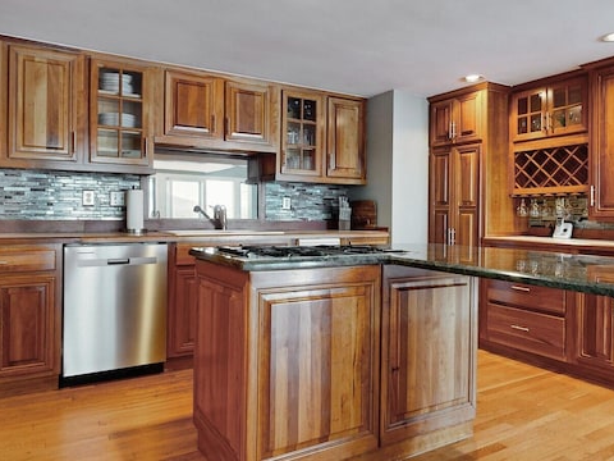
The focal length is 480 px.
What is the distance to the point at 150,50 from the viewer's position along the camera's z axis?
3.23 meters

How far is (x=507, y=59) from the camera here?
350 cm

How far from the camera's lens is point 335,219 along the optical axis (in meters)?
4.75

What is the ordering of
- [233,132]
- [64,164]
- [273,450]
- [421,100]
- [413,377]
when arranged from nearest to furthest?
[273,450]
[413,377]
[64,164]
[233,132]
[421,100]

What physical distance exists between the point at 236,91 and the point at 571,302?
9.37 feet

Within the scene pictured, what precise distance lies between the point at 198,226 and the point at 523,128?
9.21 ft

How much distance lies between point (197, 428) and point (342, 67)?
2.70 metres

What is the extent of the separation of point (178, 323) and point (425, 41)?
8.02 ft

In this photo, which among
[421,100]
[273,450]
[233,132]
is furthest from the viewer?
[421,100]

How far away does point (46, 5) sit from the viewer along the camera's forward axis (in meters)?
2.53

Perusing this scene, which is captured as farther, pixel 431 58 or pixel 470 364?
pixel 431 58

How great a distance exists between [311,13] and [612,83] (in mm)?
2221

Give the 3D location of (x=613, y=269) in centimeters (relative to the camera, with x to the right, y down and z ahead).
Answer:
(98, 13, 161)

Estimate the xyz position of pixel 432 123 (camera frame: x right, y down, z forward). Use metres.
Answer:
(1.14, -0.97, 4.47)

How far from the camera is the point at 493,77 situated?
392 cm

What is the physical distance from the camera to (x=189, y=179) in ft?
12.8

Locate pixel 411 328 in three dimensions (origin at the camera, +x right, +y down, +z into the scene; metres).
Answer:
(0.44, 0.42, 2.10)

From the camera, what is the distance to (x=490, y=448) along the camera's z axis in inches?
87.6

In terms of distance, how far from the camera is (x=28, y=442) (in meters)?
2.15

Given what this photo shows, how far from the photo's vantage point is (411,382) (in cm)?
212

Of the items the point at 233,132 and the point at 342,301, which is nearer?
the point at 342,301

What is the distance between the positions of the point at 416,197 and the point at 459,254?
238 cm

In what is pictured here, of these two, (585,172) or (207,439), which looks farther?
(585,172)
